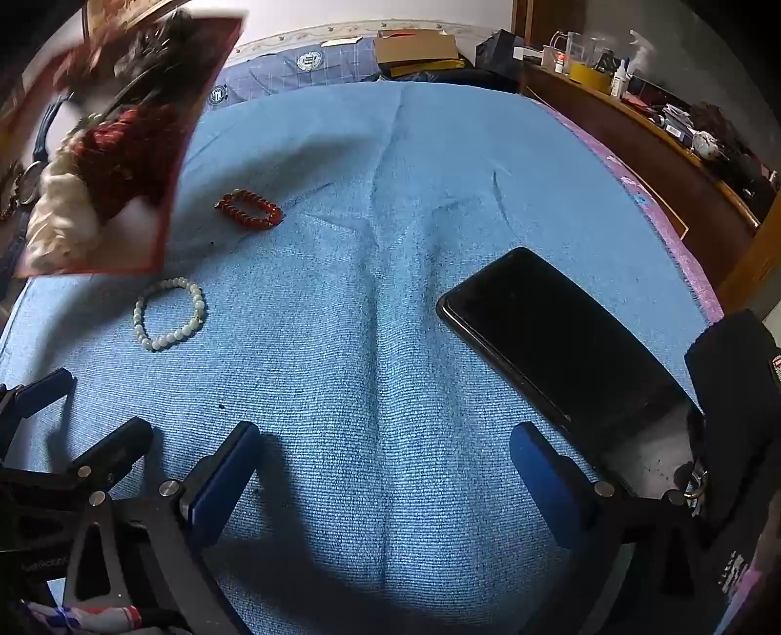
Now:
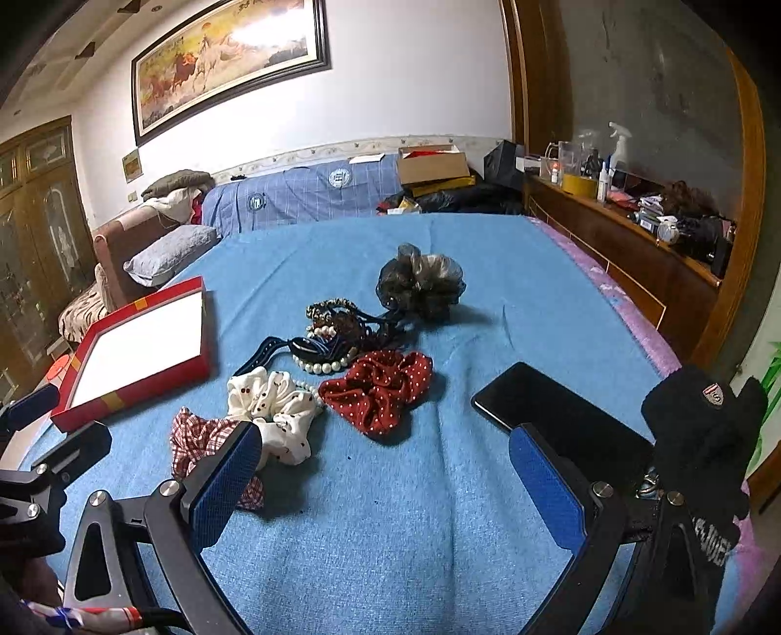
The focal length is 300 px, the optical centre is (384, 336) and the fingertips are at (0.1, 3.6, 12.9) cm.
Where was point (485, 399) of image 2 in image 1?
[458, 303]
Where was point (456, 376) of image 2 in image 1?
[415, 259]
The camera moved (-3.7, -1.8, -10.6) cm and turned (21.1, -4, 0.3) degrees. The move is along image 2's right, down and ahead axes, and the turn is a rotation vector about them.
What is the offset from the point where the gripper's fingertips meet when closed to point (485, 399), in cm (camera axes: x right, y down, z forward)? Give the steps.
Same point in image 1: (458, 303)
Lens distortion: too large to triangulate
Depth ≈ 23.7 cm
Right of the camera ≈ 8.4 cm
Down from the camera ≈ 5.3 cm
From the fingertips = (right, down, depth) - fingertips = (8.4, 5.3, 23.7) - (0.1, 3.6, 12.9) = (8.3, 1.7, 10.8) cm
Between the fingers? no
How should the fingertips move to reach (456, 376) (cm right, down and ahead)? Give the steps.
Same point in image 1: (415, 259)
Lens distortion: small
Corrected for the turn = (415, 259) rotated by (-21.1, 4, -0.3) degrees = (435, 371)
Shift in x = 435 - 456 = -21 px
Pixels from centre = 435 - 384 = 51 px
Depth = (focal length × move right - pixels from centre × move ahead) / shift = (300 × (-3.7) - 51 × (-10.6)) / (-21) = (-1110 - (-540.6)) / (-21) = -569.4 / (-21) = 27.1 cm
Right of the camera ≈ 6.7 cm
Down from the camera ≈ 3.7 cm
From the fingertips = (right, down, depth) - fingertips = (6.7, 3.7, 27.1) - (0.1, 3.6, 12.9) = (6.6, 0.1, 14.2) cm
Between the fingers? no
